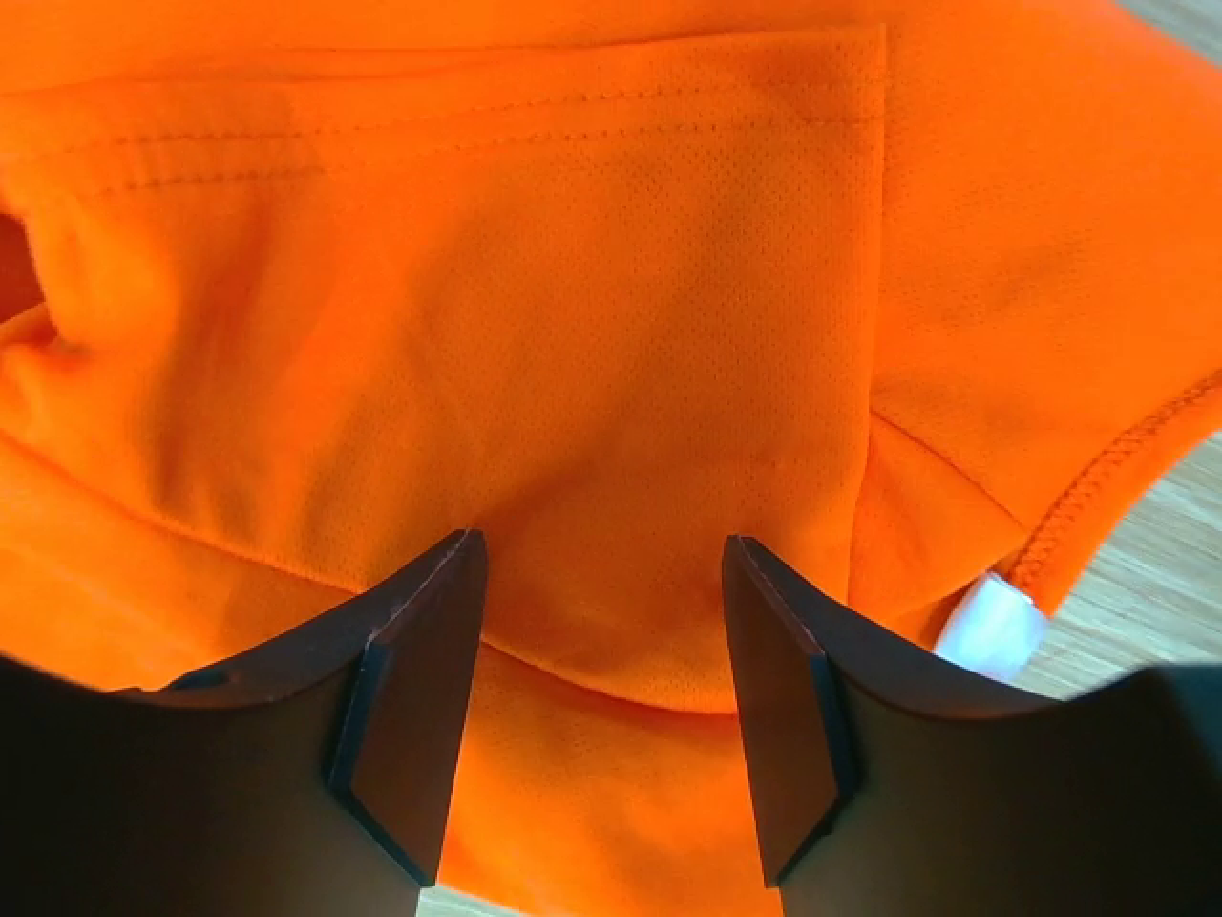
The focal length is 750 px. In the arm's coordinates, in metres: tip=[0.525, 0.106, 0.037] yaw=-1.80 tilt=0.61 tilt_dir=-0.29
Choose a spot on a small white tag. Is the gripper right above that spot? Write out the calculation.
Small white tag: at (990, 639)
Spot straight below the gripper: (599, 546)
Offset right in the image ~ 0.091 m
Offset up in the image ~ -0.027 m
Image right, in the arm's axes = (cos(yaw), sin(yaw)) = (cos(-1.80), sin(-1.80)) = (-0.227, -0.974)
Image up, in the arm's axes = (-sin(yaw), cos(yaw)) = (0.974, -0.227)
Move = offset right * image right + offset up * image up = 0.091 * (-0.227, -0.974) + (-0.027) * (0.974, -0.227) = (-0.047, -0.083) m
Target = tip + move = (0.525, 0.106) + (-0.047, -0.083) = (0.478, 0.023) m
Distance to move = sqrt((-0.047)**2 + (-0.083)**2) = 0.095 m
Lined up (within 0.02 m)? 0.095 >= 0.02, so no
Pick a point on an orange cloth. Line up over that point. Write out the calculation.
Orange cloth: at (846, 281)
Spot straight below the gripper: (599, 546)
Offset right in the image ~ 0.047 m
Offset up in the image ~ 0.052 m
Image right, in the arm's axes = (cos(yaw), sin(yaw)) = (cos(-1.80), sin(-1.80)) = (-0.227, -0.974)
Image up, in the arm's axes = (-sin(yaw), cos(yaw)) = (0.974, -0.227)
Move = offset right * image right + offset up * image up = 0.047 * (-0.227, -0.974) + 0.052 * (0.974, -0.227) = (0.040, -0.058) m
Target = tip + move = (0.525, 0.106) + (0.040, -0.058) = (0.565, 0.048) m
Distance to move = sqrt(0.040**2 + (-0.058)**2) = 0.070 m
Already lined up (within 0.02 m)? 0.070 >= 0.02, so no
